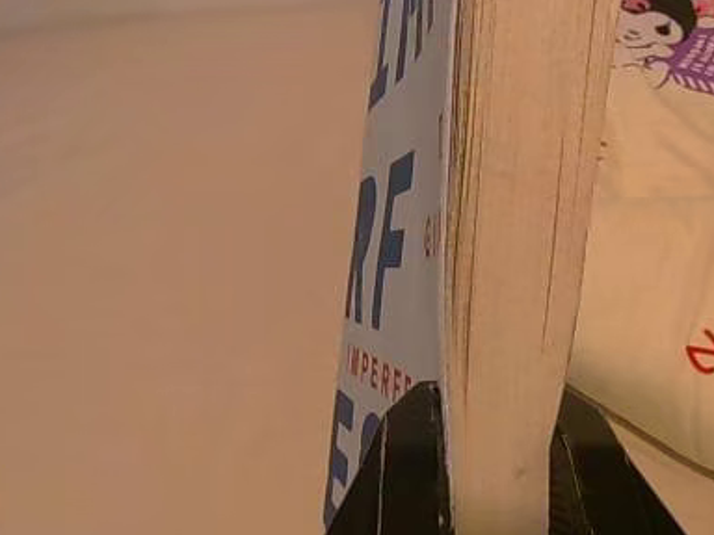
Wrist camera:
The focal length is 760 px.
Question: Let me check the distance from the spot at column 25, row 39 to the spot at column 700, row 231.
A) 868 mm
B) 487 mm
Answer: A

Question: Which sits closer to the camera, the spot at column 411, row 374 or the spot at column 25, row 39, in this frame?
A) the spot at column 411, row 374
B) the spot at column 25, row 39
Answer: A

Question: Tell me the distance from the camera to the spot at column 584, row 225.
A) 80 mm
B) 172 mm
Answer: A

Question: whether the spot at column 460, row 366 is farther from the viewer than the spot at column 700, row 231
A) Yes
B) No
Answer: B

